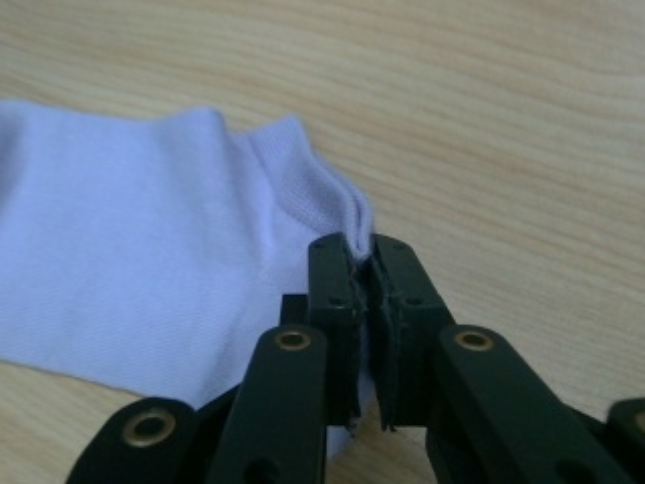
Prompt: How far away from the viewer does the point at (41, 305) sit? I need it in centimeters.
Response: approx. 10.3 centimeters

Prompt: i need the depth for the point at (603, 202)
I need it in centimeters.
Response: approx. 12.7 centimeters

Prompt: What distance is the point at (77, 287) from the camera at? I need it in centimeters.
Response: approx. 10.4 centimeters

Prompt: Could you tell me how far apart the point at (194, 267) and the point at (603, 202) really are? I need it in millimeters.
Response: approx. 116 millimeters

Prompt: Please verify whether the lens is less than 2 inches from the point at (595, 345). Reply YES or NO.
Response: NO

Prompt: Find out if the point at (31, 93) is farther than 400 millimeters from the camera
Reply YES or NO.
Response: NO

